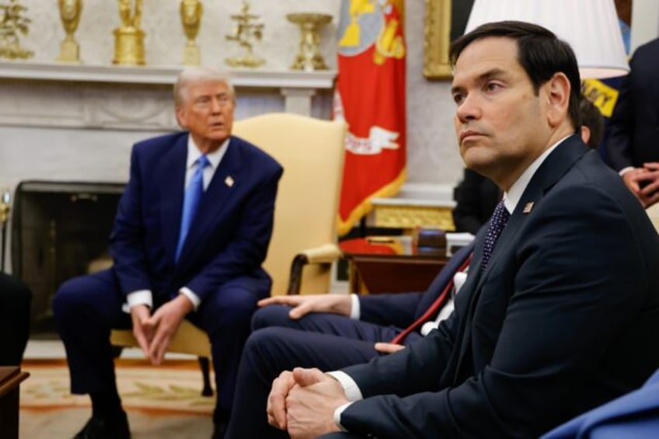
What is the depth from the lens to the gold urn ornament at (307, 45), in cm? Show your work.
Edge pixels: (310, 12), (310, 71)
Physical span across the view ~ 32.6 cm
Span in pixels = 71 - 12 = 59 px
Focal length ~ 1020 px
Depth = focal length * physical span / span in pixels = 1020 * 32.6 / 59 = 563.6 cm
